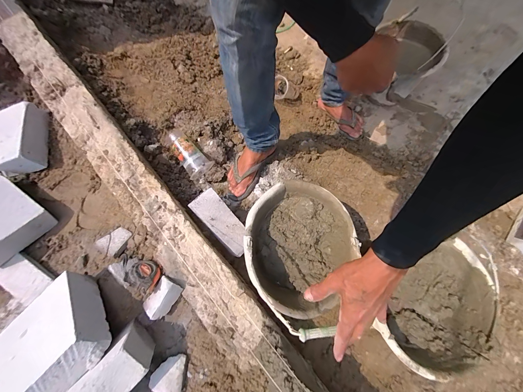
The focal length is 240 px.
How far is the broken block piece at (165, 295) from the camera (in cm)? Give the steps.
Edges: (175, 283), (149, 319)
Physical size ~ 10.1 cm
Size in the image = sqrt((175 - 149)**2 + (319 - 283)**2) = 44 px
Depth = focal length * physical size / size in the image = 240 * 10.1 / 44 = 55.1 cm
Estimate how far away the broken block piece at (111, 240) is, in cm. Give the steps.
Edges: (100, 251), (132, 233)
Physical size ~ 9.2 cm
Size in the image = sqrt((132 - 100)**2 + (251 - 233)**2) = 37 px
Depth = focal length * physical size / size in the image = 240 * 9.2 / 37 = 59.7 cm
